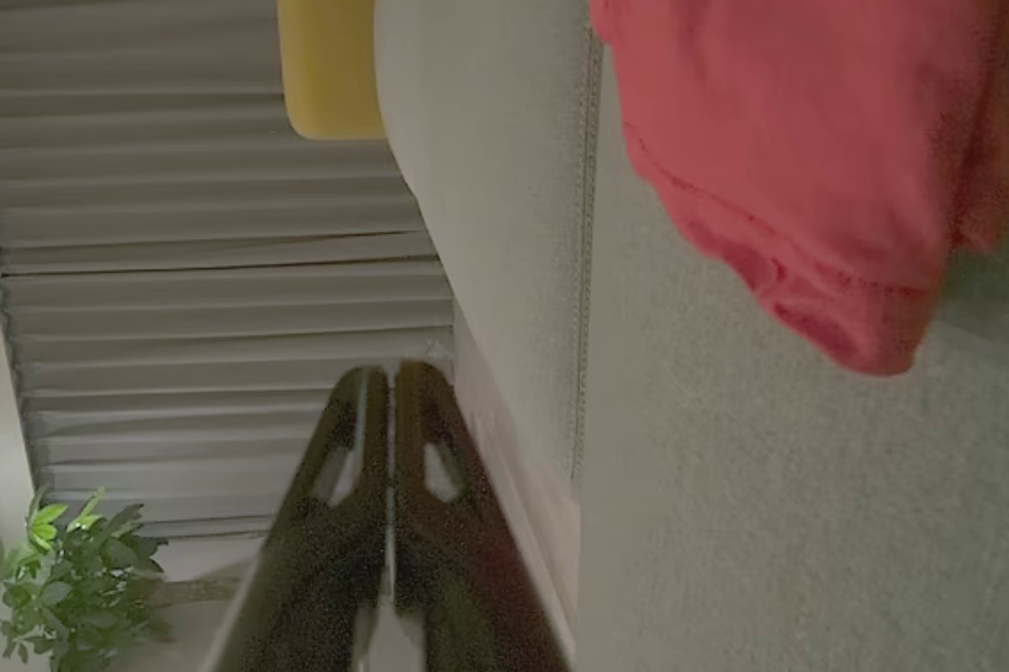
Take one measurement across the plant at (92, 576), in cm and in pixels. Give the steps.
Real span ≈ 67.5 cm
Edges: (6, 653), (141, 533)
Span in the image = √((141 - 6)² + (653 - 533)²) = 181 px
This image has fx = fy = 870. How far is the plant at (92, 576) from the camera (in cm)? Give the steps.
Depth = focal length · real span / span in the image = 870 · 67.5 / 181 = 324.4 cm
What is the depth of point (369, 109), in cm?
286.2
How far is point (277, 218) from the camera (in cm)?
384.1
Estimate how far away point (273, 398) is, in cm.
411.7
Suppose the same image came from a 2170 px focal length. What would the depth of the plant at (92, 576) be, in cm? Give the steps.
Depth = focal length · real span / span in the image = 2170 · 67.5 / 181 = 809.3 cm
